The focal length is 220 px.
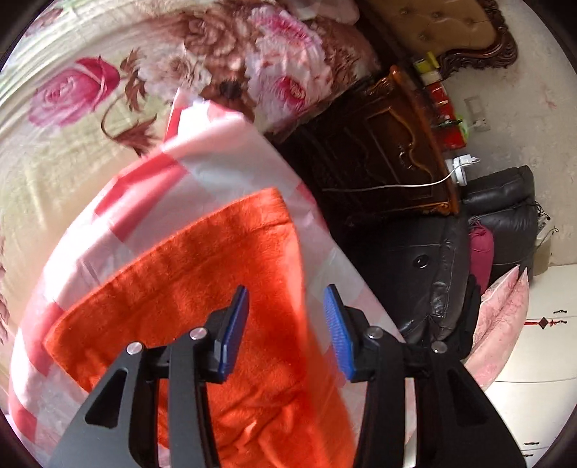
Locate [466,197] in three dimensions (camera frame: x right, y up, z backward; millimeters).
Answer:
(792, 179, -736)

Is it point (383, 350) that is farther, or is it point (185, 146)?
point (185, 146)

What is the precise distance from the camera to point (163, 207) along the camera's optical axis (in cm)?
10.9

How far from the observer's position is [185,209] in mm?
117

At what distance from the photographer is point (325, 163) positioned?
0.88 meters

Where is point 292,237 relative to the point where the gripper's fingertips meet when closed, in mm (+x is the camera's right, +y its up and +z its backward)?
(3, 35, -12)

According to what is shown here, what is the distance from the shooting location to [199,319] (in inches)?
4.59

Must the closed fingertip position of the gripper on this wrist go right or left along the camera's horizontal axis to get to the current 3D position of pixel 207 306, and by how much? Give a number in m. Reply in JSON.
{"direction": "left", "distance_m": 0.047}

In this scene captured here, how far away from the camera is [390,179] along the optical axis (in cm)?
75.3

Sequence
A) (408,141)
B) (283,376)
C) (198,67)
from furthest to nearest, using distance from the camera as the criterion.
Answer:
(408,141) → (198,67) → (283,376)

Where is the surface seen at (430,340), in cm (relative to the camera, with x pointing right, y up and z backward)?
(40.4, -29.5, -48.5)

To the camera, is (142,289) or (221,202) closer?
(142,289)

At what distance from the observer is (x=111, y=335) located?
0.08 m

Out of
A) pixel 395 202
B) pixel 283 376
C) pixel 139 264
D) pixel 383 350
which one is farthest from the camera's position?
pixel 395 202

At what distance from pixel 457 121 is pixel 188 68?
2.985 feet

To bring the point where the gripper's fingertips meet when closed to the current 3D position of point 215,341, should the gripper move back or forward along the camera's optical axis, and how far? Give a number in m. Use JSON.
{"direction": "back", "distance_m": 0.055}

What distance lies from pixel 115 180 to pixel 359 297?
221 mm

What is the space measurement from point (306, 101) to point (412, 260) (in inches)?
24.00

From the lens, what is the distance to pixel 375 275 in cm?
75.6

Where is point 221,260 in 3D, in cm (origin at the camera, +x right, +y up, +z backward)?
(-3.9, -1.4, -12.6)

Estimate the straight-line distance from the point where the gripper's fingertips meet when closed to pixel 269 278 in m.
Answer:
0.02

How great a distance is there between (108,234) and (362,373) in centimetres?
13.4

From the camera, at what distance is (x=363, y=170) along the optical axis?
797mm

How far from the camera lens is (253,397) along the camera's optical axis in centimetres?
12.9

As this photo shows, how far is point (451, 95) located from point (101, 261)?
1.23 metres

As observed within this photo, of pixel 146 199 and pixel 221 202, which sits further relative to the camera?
pixel 221 202

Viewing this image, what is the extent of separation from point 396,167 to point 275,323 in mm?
745
